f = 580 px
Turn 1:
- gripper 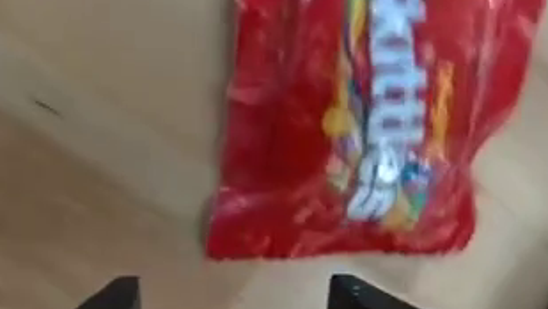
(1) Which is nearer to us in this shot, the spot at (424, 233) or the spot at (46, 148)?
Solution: The spot at (46, 148) is closer to the camera.
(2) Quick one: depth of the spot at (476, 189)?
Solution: Approximately 6.1 in.
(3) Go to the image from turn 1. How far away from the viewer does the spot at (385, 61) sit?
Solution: That's 5.0 in.
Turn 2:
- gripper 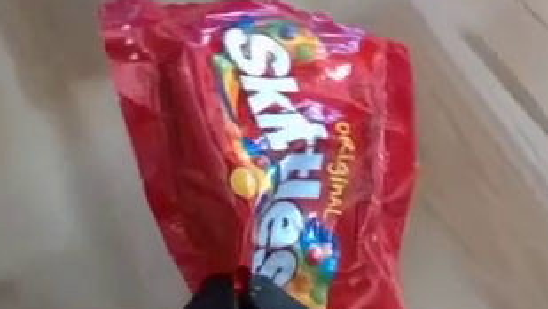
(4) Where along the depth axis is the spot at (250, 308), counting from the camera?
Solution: 3.5 in, roughly.
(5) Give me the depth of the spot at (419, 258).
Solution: 6.3 in or so.
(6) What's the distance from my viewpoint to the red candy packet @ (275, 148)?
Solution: 4.4 in.
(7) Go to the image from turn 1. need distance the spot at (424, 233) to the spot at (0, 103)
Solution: About 4.0 in apart.
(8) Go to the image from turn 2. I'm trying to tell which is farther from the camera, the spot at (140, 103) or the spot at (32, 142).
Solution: the spot at (32, 142)
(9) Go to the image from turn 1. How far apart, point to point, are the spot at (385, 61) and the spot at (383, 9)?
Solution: 0.4 in or so.
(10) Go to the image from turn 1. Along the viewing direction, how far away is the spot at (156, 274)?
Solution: Close to 5.0 in.
